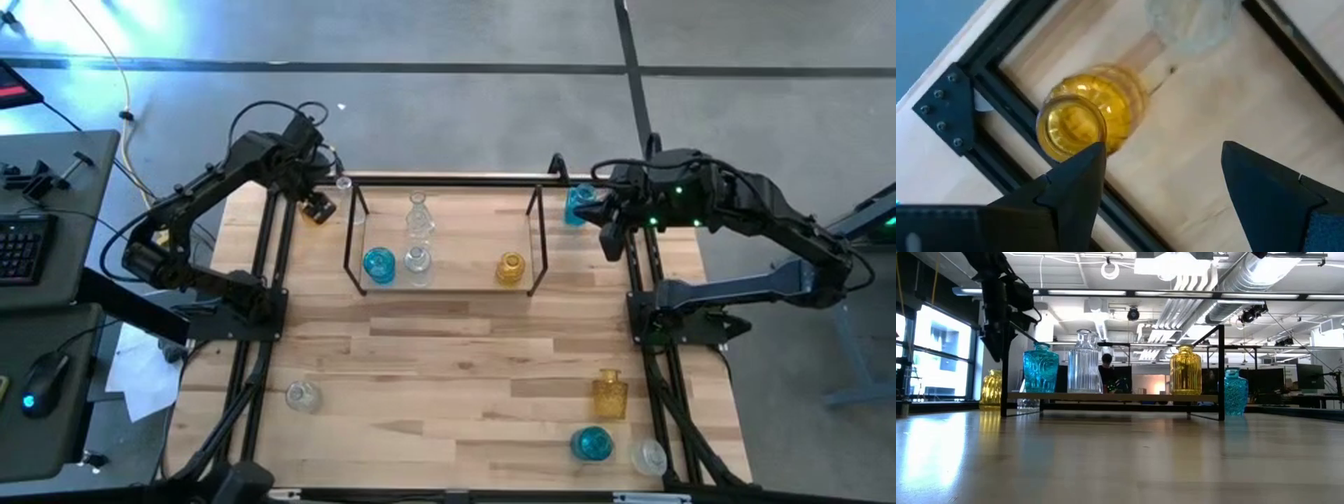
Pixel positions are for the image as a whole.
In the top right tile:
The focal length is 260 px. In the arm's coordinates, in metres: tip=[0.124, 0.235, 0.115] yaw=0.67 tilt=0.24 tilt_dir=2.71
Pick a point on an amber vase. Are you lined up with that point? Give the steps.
Amber vase: pixel (1086, 118)
Where the gripper would land: (1171, 110)
Error right in the picture ≈ -0.043 m
Error up in the picture ≈ 0.011 m, after correcting for the viewing angle (in raw pixels, the point is below the landing spot)
Picture right, in the arm's axes = (cos(yaw), sin(yaw)) = (cos(0.67), sin(0.67)) = (0.784, 0.621)
Picture up, in the arm's axes = (-sin(yaw), cos(yaw)) = (-0.621, 0.784)
Move = error right × picture right + error up × picture up = -0.043 × (0.784, 0.621) + 0.011 × (-0.621, 0.784) = (-0.041, -0.018) m
New position = tip + move = (0.124, 0.235) + (-0.041, -0.018) = (0.083, 0.217) m
Length of the move = √((-0.041)² + (-0.018)²) = 0.045 m
Lined up (within 0.02 m)? 0.045 ≥ 0.02, so no
